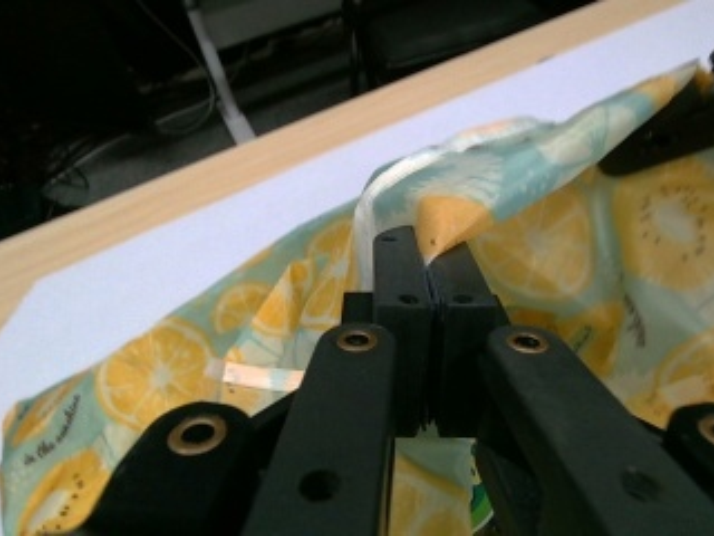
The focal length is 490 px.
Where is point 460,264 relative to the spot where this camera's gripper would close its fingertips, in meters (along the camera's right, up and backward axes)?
(0.005, 0.003, 0.012)

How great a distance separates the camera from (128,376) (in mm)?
231

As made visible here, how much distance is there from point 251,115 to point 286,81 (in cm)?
24.4

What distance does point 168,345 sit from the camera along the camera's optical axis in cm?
23.9

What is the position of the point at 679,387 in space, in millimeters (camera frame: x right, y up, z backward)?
(123, -46, -177)

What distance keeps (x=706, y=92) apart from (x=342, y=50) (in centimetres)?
204.9

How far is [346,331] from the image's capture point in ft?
0.26

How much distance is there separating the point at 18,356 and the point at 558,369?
1.077ft

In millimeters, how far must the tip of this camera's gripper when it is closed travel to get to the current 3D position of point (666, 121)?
105

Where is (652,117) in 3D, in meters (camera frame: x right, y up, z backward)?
(0.098, 0.050, -0.155)

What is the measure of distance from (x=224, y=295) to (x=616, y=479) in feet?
0.71

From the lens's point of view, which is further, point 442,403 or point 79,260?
point 79,260

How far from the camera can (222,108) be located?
5.635 ft

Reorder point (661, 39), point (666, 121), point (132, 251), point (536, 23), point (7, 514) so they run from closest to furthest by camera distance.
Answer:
point (666, 121) → point (7, 514) → point (132, 251) → point (661, 39) → point (536, 23)

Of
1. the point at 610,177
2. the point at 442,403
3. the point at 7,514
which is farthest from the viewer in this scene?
the point at 7,514

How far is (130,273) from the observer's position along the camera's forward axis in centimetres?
33.2

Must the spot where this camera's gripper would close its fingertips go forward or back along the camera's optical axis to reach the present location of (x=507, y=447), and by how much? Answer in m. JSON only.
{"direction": "back", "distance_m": 0.037}

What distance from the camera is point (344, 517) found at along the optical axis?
47mm

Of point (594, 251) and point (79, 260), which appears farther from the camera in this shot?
point (79, 260)

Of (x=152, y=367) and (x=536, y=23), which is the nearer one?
(x=152, y=367)

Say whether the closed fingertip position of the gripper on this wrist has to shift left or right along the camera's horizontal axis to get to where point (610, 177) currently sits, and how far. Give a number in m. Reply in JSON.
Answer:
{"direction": "right", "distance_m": 0.082}

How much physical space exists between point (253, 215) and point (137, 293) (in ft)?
0.30

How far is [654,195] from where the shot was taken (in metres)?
0.18

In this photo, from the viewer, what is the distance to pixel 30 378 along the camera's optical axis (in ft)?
0.94

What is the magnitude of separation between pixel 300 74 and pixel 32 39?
2.826ft

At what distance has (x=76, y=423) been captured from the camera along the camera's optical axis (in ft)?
0.73

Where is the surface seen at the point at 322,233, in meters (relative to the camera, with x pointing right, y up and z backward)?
(-0.018, 0.018, -0.260)
